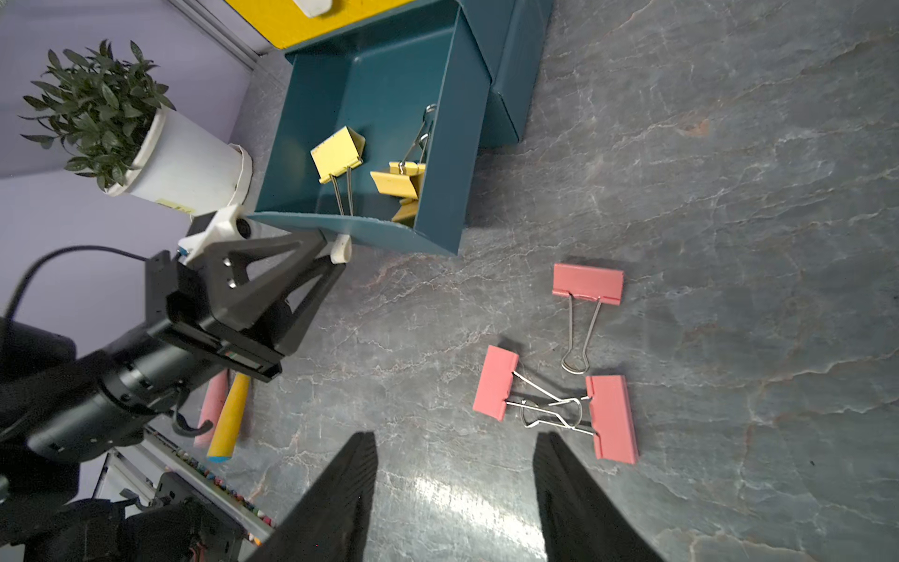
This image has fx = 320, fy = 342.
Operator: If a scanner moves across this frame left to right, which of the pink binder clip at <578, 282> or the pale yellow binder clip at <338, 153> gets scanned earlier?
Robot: the pale yellow binder clip
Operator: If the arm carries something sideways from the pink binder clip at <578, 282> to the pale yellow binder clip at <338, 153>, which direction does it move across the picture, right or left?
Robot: left
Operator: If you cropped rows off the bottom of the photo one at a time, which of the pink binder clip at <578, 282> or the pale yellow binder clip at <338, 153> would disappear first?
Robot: the pink binder clip
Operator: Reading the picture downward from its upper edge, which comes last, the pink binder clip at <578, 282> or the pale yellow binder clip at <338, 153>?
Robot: the pink binder clip
